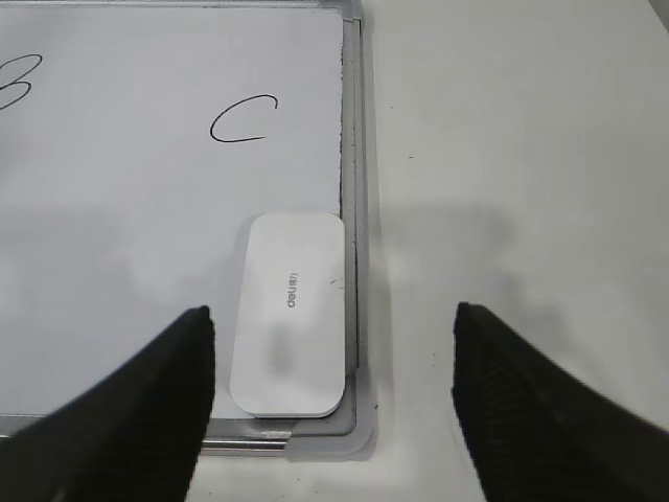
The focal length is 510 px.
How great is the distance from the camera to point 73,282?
0.34 m

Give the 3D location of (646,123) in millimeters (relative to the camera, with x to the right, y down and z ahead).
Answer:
(261, -91, 436)

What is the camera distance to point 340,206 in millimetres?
375

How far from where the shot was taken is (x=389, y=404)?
30.2cm

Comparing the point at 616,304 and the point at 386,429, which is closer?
the point at 386,429

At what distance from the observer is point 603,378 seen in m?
0.31

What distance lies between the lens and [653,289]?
0.34 m

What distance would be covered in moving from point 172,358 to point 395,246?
283mm

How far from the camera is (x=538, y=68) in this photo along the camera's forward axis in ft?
1.58

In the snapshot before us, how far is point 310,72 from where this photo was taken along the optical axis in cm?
46.7

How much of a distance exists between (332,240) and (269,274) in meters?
0.05

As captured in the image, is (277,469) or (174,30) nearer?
(277,469)

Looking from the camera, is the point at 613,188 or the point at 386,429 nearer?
the point at 386,429

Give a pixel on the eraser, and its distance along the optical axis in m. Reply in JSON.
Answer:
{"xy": [290, 312], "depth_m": 0.290}

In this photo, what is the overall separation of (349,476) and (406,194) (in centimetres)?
20.3

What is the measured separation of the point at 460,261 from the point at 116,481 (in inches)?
12.30

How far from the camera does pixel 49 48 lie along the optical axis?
0.49 metres

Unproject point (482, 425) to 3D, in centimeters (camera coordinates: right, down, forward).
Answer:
(2.9, 3.8, 10.2)
